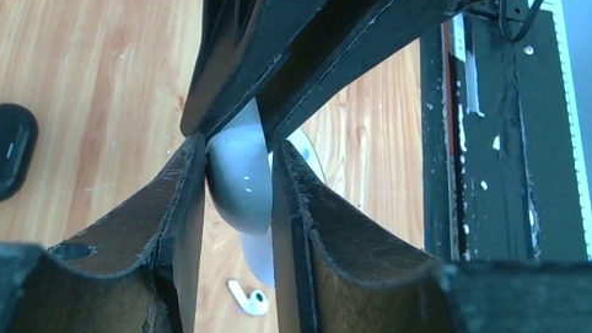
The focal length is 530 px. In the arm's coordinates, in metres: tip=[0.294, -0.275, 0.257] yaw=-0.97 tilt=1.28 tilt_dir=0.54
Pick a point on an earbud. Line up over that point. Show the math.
Earbud: at (254, 306)
Where the gripper would land: (239, 149)
Offset right in the image ≈ 0.060 m
Offset up in the image ≈ -0.043 m
Image right, in the arm's axes = (cos(yaw), sin(yaw)) = (cos(-0.97), sin(-0.97)) = (0.565, -0.825)
Image up, in the arm's axes = (-sin(yaw), cos(yaw)) = (0.825, 0.565)
Move = offset right × image right + offset up × image up = 0.060 × (0.565, -0.825) + (-0.043) × (0.825, 0.565) = (-0.002, -0.074) m
Goal = tip + move = (0.294, -0.275) + (-0.002, -0.074) = (0.292, -0.349) m
Length of the move = √((-0.002)² + (-0.074)²) = 0.074 m
Lined up before moving (within 0.02 m)? 0.074 ≥ 0.02, so no
